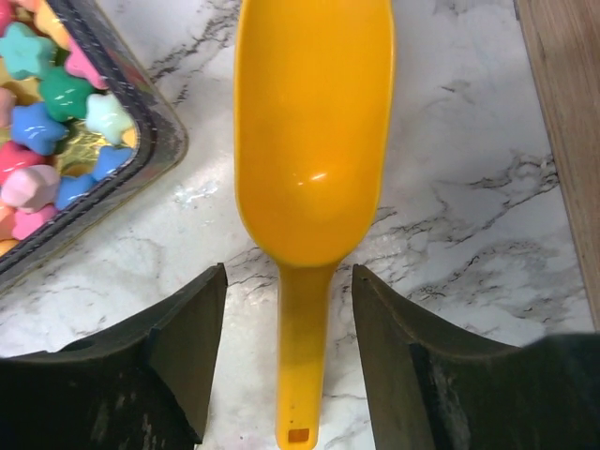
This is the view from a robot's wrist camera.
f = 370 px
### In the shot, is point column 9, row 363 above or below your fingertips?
below

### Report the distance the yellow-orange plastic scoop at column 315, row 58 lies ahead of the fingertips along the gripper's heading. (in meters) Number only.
0.055

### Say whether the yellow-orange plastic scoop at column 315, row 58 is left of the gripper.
nope

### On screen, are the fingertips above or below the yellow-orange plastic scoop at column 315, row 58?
below

